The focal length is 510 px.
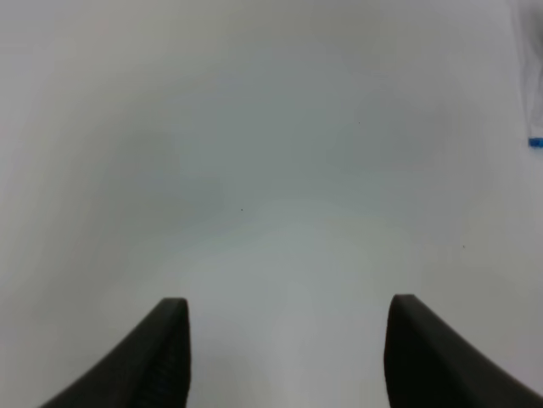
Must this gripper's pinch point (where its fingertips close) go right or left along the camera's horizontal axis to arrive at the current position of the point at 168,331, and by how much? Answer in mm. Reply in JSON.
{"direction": "left", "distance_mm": 26}

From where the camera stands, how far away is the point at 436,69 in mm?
544

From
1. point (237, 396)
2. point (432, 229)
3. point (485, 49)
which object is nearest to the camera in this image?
point (237, 396)

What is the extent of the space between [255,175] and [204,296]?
0.405 ft

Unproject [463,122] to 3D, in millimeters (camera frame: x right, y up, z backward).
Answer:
(184, 83, -508)

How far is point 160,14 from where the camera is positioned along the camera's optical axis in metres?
0.575

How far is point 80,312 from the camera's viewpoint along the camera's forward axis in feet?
1.276

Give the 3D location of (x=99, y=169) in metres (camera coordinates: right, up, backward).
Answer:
(-0.157, 0.034, -0.461)

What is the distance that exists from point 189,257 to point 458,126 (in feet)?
0.948

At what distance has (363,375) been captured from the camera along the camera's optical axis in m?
0.370

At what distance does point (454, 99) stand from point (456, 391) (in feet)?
1.572

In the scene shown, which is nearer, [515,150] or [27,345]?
[27,345]

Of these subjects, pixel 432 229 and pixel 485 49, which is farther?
pixel 485 49

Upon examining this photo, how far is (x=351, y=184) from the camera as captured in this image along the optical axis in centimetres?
46.4

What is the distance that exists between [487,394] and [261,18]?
0.553m

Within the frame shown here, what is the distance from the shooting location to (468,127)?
505 millimetres

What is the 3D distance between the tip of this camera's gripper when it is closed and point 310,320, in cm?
27.4

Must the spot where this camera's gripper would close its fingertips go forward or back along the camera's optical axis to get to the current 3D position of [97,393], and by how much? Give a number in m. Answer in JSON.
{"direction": "back", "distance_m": 0.042}

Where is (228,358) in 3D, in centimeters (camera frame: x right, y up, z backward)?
(-3.4, -10.9, -37.3)

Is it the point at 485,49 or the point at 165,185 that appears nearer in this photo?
the point at 165,185

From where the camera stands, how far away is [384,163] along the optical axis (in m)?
0.478

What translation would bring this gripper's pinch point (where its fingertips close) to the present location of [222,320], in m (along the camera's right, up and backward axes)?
(-0.044, -0.055, -0.265)

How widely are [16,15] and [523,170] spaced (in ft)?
1.795

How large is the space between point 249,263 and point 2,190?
223 mm

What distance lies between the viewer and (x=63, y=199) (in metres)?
0.443

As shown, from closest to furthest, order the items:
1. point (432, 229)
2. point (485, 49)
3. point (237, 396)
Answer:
1. point (237, 396)
2. point (432, 229)
3. point (485, 49)

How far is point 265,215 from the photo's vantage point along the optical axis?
0.442 metres
